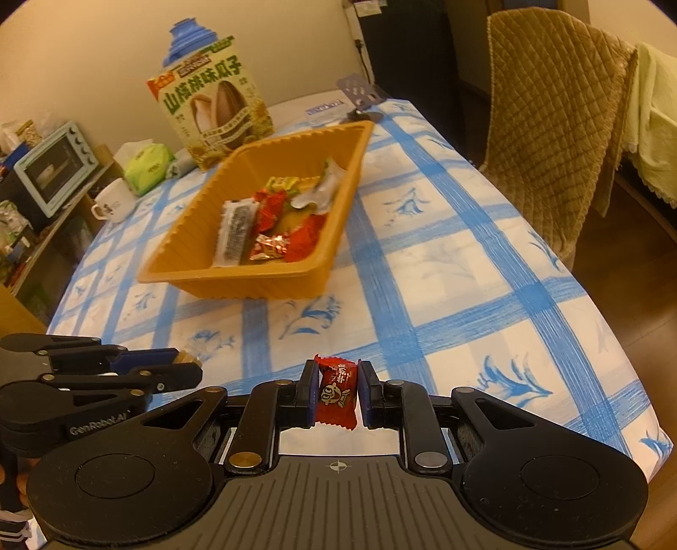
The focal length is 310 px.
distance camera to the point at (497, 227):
27.9 centimetres
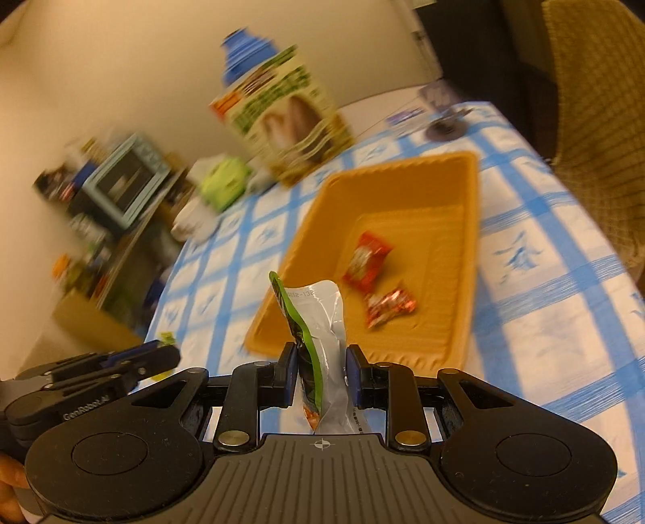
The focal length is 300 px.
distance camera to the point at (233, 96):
45.7 centimetres
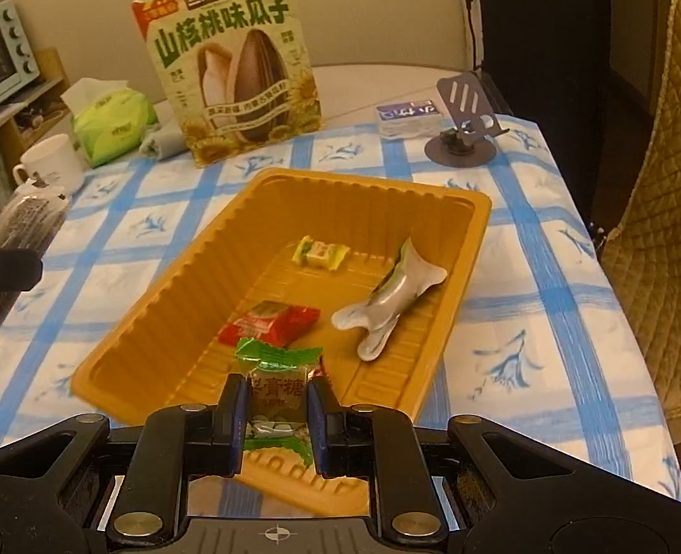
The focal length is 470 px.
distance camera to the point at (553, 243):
40.6 centimetres
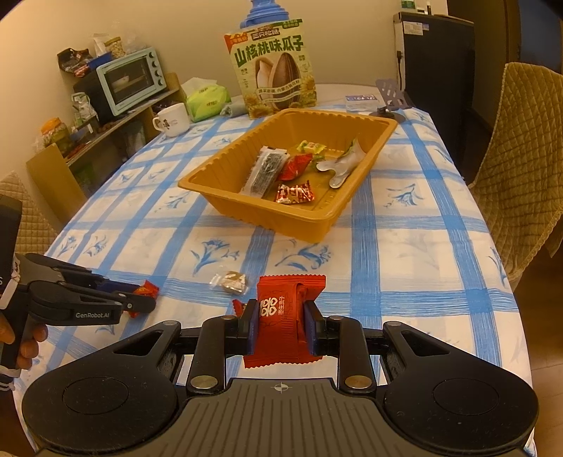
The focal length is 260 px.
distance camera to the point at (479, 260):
23.0 centimetres
